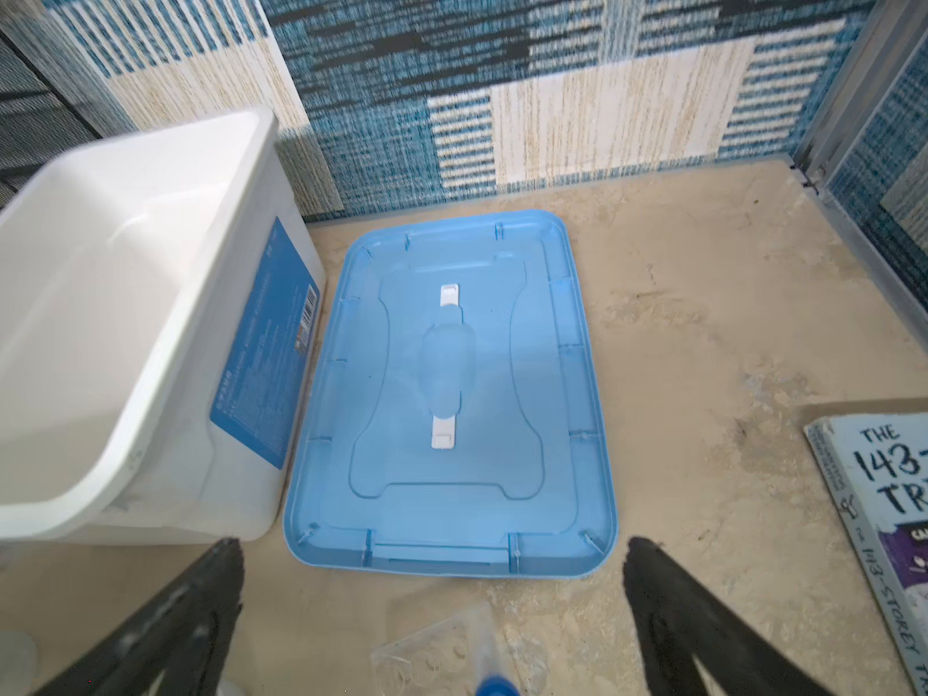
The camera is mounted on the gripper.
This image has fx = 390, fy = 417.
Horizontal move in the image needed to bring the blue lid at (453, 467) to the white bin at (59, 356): left.
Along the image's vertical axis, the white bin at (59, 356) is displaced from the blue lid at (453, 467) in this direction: up.
